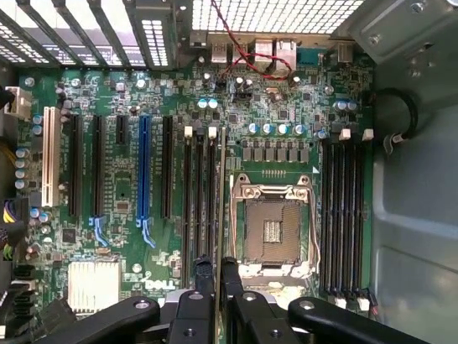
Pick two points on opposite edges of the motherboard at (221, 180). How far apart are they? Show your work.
True size: about 32.1 cm
Opposite edges: (16, 189), (371, 174)
Apparent size = sqrt((371 - 16)^2 + (189 - 174)^2) = 355 px
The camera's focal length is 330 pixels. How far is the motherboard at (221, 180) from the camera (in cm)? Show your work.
Distance = focal length * true size / apparent size = 330 * 32.1 / 355 = 29.8 cm
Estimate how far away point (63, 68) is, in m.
0.296
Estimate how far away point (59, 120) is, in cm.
28.9
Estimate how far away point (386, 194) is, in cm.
28.7
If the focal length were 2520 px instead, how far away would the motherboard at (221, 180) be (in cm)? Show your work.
Distance = focal length * true size / apparent size = 2520 * 32.1 / 355 = 227.9 cm
